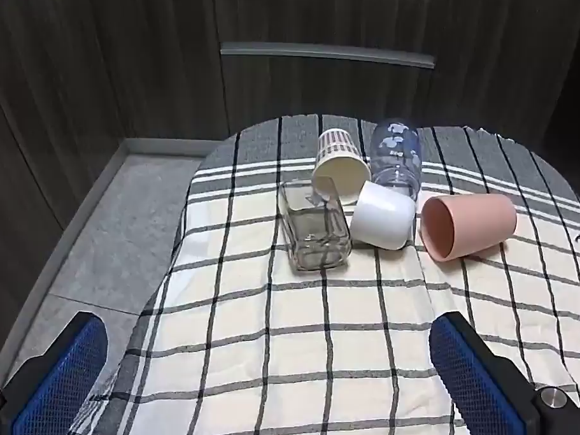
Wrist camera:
(1) How must the white cup at (384, 213) translate in the camera frame (left/right, up/down, forward/back) to arrive where the pink cup at (458, 224) is? [centimetres]
Solution: 7.7 centimeters to the right, then 1.2 centimeters down, then 2.9 centimeters back
(2) If the fingers spread to 3 centimeters, is the white cup at (384, 213) narrow enough for them?
Solution: No
